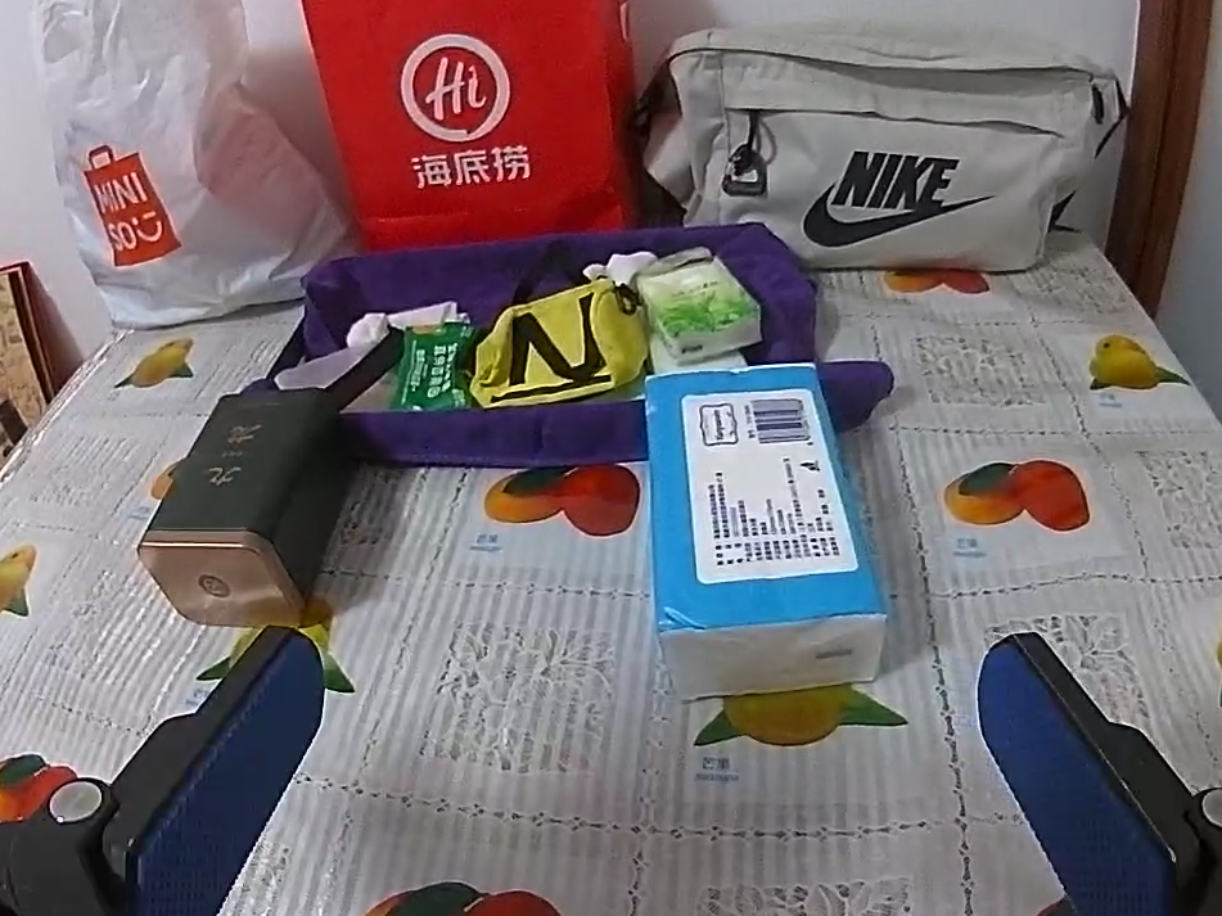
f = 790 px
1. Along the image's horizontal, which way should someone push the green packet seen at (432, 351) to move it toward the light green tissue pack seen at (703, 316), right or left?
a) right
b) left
a
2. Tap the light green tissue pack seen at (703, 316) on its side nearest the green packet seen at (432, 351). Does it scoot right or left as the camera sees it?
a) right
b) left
a
